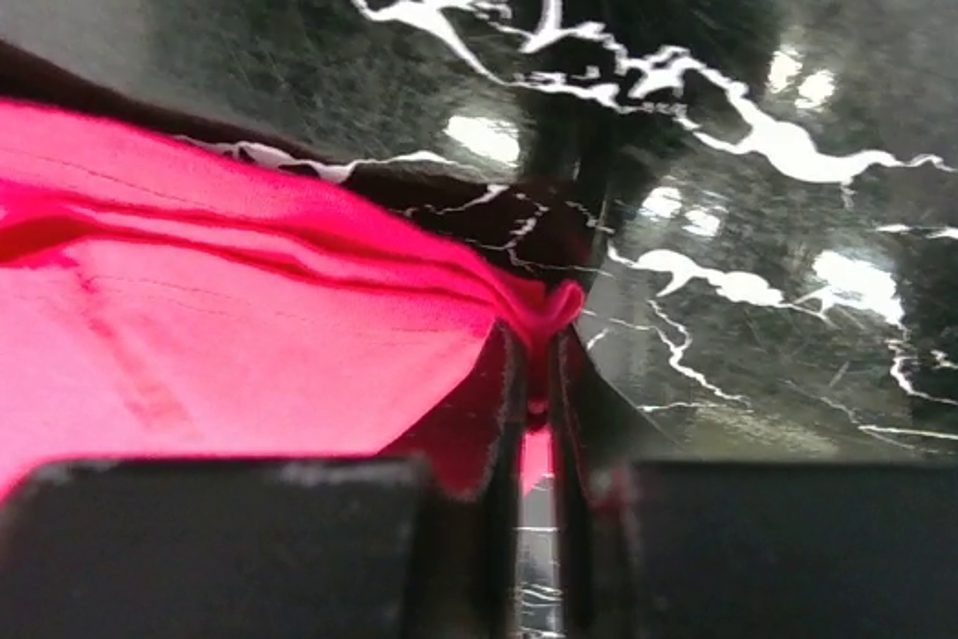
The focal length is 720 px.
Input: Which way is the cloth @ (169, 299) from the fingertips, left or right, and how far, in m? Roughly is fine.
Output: 0.08 to the left
